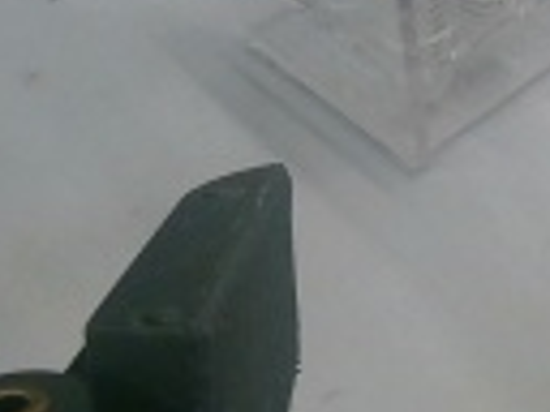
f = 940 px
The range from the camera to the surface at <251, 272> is 0.088 meters.
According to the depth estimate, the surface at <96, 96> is 0.288 meters from the camera.
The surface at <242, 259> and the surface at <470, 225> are 0.149 meters apart.
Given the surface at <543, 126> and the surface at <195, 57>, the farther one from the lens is the surface at <195, 57>.
